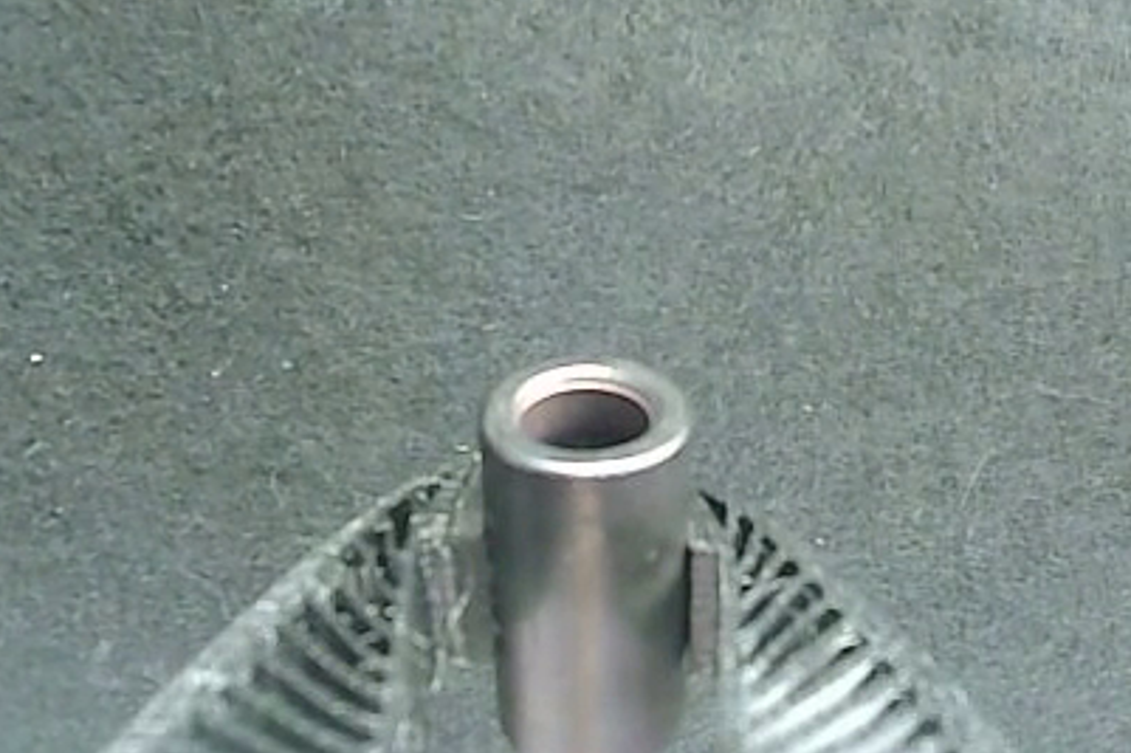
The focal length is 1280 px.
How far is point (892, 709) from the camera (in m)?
0.095
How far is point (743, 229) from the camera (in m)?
0.194
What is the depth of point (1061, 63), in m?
0.212
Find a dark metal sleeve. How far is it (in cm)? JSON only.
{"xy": [588, 571], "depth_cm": 11.2}
